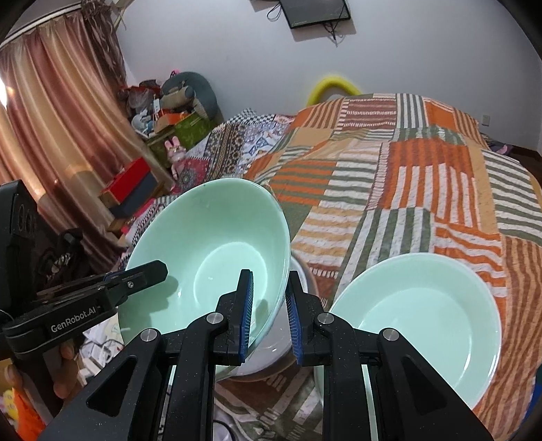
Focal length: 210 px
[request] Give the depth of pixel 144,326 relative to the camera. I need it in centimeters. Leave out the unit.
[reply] 13.5
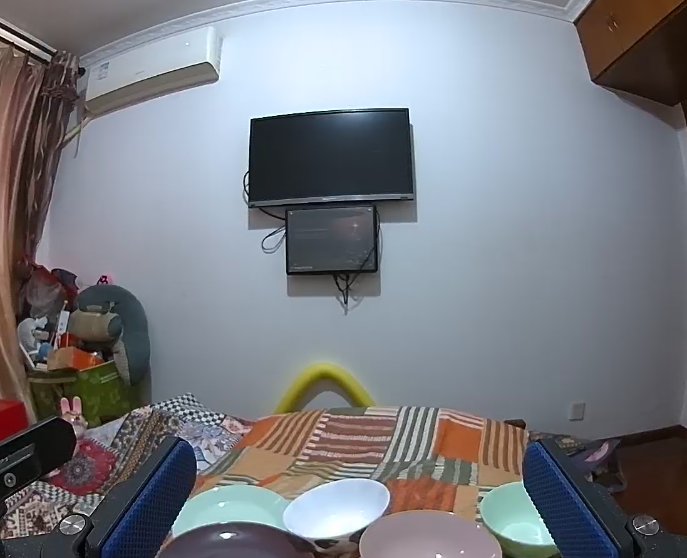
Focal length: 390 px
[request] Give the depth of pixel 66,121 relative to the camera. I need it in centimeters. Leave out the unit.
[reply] 179.8
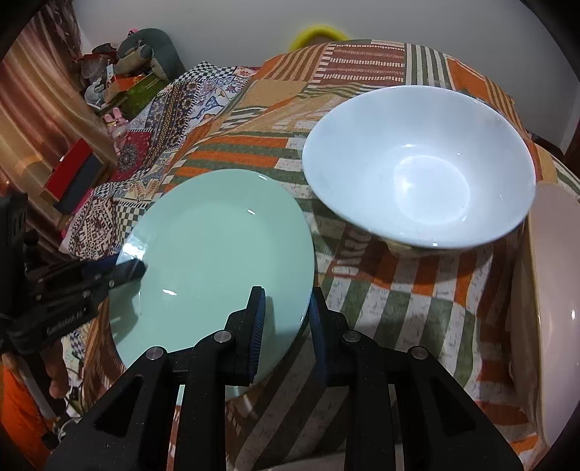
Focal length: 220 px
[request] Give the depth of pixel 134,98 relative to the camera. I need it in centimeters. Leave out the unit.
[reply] 85.9
